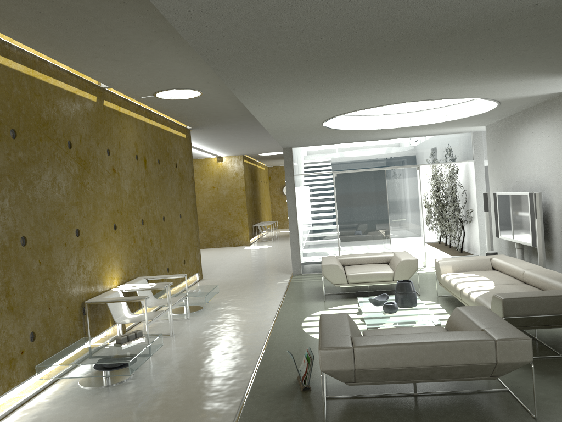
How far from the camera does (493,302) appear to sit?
4.77 metres

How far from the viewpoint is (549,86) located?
5.60 metres

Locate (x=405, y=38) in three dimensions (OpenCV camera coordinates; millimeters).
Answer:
(866, -1193, 3376)

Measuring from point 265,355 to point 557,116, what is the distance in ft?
15.8

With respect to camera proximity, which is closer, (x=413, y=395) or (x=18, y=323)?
(x=413, y=395)

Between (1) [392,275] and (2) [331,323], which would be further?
(1) [392,275]

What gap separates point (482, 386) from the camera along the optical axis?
400cm

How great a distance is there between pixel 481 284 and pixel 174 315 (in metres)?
4.41

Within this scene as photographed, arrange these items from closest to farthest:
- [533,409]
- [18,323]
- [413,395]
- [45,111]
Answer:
[533,409] → [413,395] → [18,323] → [45,111]

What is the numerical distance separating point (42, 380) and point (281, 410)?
2.49 m

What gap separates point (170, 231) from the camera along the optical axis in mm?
8863

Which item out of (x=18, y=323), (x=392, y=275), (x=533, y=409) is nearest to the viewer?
(x=533, y=409)

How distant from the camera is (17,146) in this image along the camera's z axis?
4560mm

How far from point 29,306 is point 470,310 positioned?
4.00 meters

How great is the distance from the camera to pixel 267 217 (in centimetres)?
2375

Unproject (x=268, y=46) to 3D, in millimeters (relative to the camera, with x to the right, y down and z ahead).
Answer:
(-84, -1117, 3307)

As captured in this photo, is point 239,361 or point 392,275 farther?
point 392,275

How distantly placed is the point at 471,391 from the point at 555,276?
7.06 ft

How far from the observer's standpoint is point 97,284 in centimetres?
591

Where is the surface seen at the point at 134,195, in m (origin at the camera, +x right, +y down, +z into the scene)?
(-2.19, -0.23, 7.27)

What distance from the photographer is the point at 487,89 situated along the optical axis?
5509mm

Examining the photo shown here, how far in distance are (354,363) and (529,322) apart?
2.15 metres

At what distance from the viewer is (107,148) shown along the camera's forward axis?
6507 mm
